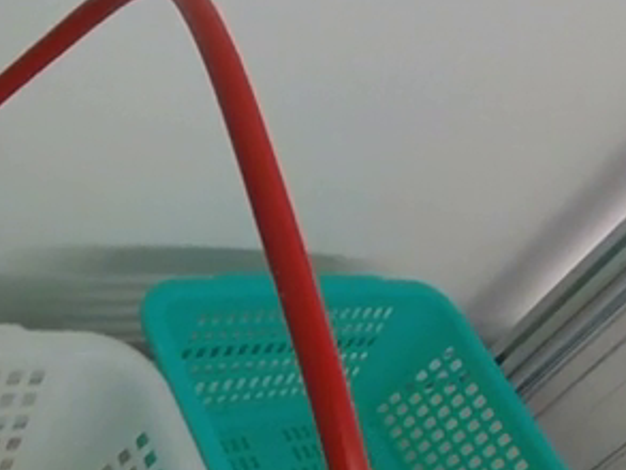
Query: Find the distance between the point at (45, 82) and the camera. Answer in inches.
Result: I'd say 16.1 inches.
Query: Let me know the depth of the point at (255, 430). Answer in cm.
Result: I'd estimate 55.8 centimeters.
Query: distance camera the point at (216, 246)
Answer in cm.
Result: The depth is 56.5 centimeters.
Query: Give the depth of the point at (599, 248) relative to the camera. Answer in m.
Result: Its depth is about 0.746 meters.
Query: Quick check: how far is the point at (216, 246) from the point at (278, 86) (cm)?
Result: They're about 13.7 centimeters apart.
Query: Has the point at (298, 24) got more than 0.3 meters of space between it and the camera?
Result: yes
